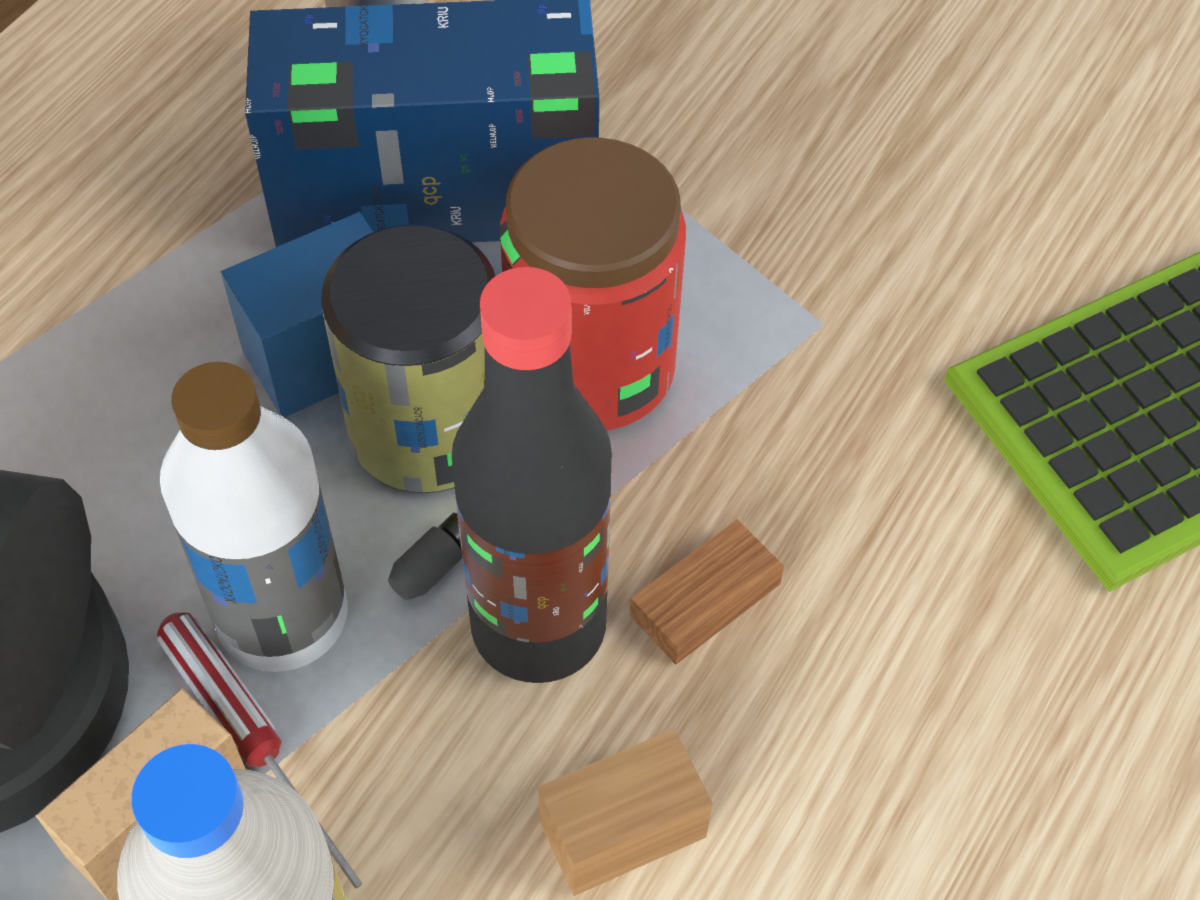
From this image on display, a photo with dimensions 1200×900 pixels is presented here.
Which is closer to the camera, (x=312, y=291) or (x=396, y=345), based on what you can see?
(x=396, y=345)

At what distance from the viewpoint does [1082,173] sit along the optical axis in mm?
910

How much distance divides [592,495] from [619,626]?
0.14 m

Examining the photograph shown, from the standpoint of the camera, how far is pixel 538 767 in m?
0.73

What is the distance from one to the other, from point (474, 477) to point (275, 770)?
0.17m

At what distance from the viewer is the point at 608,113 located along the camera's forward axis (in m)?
0.93

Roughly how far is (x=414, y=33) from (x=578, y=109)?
0.09 metres

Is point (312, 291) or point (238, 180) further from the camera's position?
point (238, 180)

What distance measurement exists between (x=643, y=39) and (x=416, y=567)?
1.175 feet

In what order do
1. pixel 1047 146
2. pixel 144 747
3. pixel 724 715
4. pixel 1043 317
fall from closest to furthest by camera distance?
pixel 144 747 → pixel 724 715 → pixel 1043 317 → pixel 1047 146

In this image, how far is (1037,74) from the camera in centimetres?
94.8

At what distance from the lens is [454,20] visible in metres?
0.82

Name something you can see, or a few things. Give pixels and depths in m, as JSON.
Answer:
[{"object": "block", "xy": [706, 591], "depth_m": 0.756}, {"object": "can", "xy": [407, 349], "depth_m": 0.709}]

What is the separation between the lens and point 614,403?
0.80 m

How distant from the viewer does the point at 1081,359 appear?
32.62 inches

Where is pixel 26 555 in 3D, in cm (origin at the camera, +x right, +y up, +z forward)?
(-21.1, -3.9, 64.0)

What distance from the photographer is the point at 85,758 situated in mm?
713

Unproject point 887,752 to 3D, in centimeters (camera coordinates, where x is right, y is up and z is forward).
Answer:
(12.2, -12.8, 73.5)
